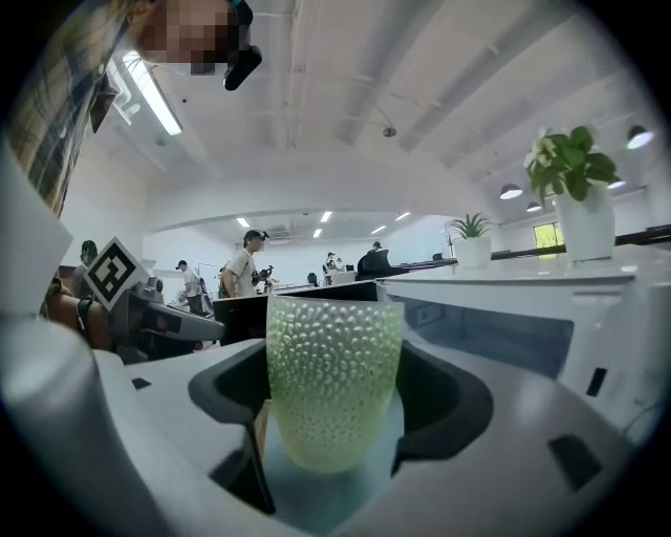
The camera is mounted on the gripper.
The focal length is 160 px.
### What's the distance between the spot at pixel <332, 403> and the spot at pixel <374, 360>?
a: 0.04 m b: 0.02 m
a: 0.04 m

### Depth-wise, the spot at pixel <279, 243> or the cup at pixel <333, 383>: which comes first?
a: the spot at pixel <279, 243> b: the cup at pixel <333, 383>
b: the cup at pixel <333, 383>

### the depth at the spot at pixel <302, 199>?
a: 3.63 m b: 1.82 m c: 5.13 m d: 2.57 m
d: 2.57 m

### depth check: the spot at pixel <288, 303> vs the spot at pixel <206, 239>, which is farther
a: the spot at pixel <206, 239> b: the spot at pixel <288, 303>
a: the spot at pixel <206, 239>

### What's the camera depth reading for the spot at pixel <364, 187>?
a: 13.21 m b: 2.86 m c: 1.33 m d: 6.15 m
b: 2.86 m

### Estimate the camera's range to the spot at pixel <332, 403>.
a: 0.12 m b: 0.08 m c: 0.06 m
b: 0.08 m

